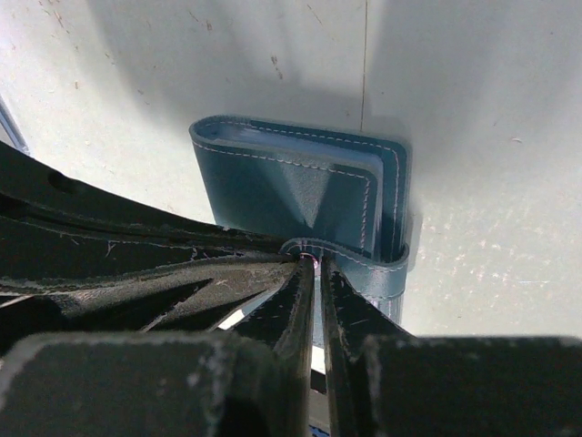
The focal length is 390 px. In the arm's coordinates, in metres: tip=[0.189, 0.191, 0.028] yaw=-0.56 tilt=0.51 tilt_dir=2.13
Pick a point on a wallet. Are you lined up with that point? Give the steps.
Wallet: pixel (307, 184)
Where the gripper would land: (335, 238)
Offset right in the image: about -0.003 m
Offset up in the image: about 0.036 m
Image right, in the arm's axes = (cos(yaw), sin(yaw)) = (cos(-0.56), sin(-0.56)) = (0.847, -0.531)
Image up, in the arm's axes = (-sin(yaw), cos(yaw)) = (0.531, 0.847)
Move = offset right * image right + offset up * image up = -0.003 * (0.847, -0.531) + 0.036 * (0.531, 0.847) = (0.017, 0.032) m
Goal = tip + move = (0.189, 0.191) + (0.017, 0.032) = (0.206, 0.223) m
Length of the move = sqrt(0.017^2 + 0.032^2) = 0.036 m
Lined up (within 0.02 m)? 0.036 >= 0.02, so no
